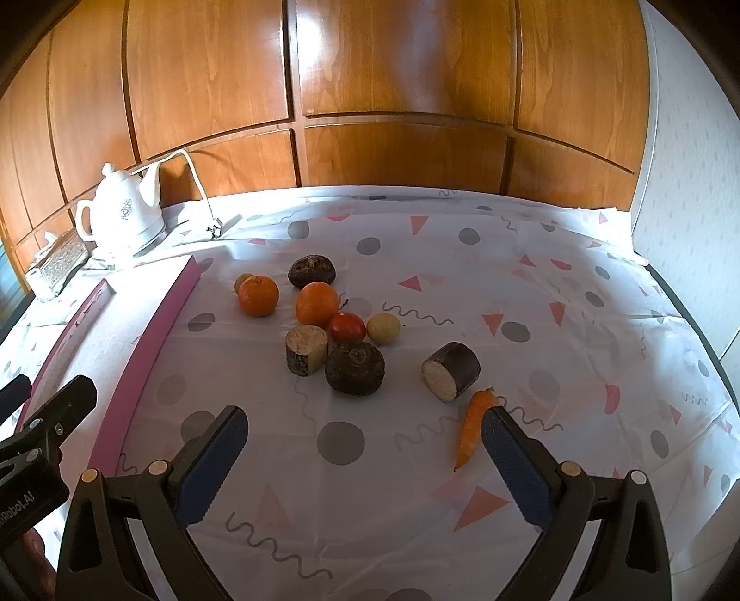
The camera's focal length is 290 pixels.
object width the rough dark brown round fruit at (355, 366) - 4.1cm.
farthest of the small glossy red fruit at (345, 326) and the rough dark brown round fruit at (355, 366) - The small glossy red fruit.
